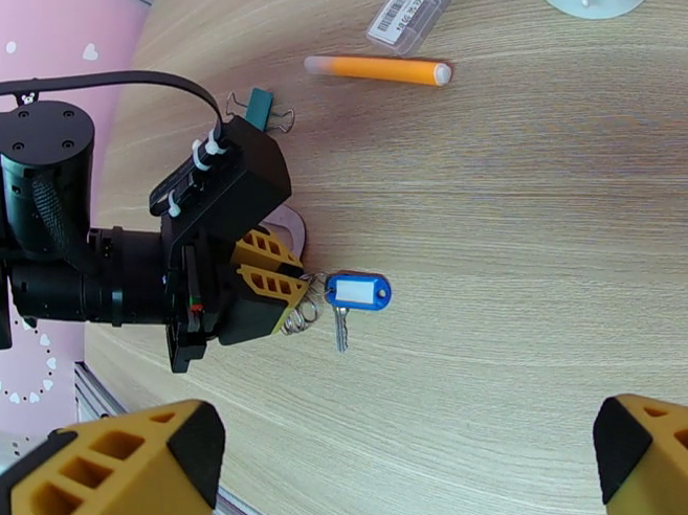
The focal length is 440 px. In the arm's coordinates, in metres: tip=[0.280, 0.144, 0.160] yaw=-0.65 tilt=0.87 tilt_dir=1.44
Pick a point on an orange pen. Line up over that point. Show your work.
Orange pen: at (424, 72)
Going straight down, the gripper lands at: (551, 366)
Offset right in the picture ≈ -0.064 m
Offset up in the picture ≈ 0.183 m
Picture right, in the arm's axes = (cos(yaw), sin(yaw)) = (cos(-0.65), sin(-0.65)) = (0.796, -0.605)
Picture up, in the arm's axes = (-sin(yaw), cos(yaw)) = (0.605, 0.796)
Move = offset right · picture right + offset up · picture up = -0.064 · (0.796, -0.605) + 0.183 · (0.605, 0.796) = (0.060, 0.184) m
Target = tip + move = (0.280, 0.144) + (0.060, 0.184) = (0.340, 0.328) m
Length of the move = √(0.060² + 0.184²) = 0.194 m
Already lined up (within 0.02 m)? 0.194 ≥ 0.02, so no
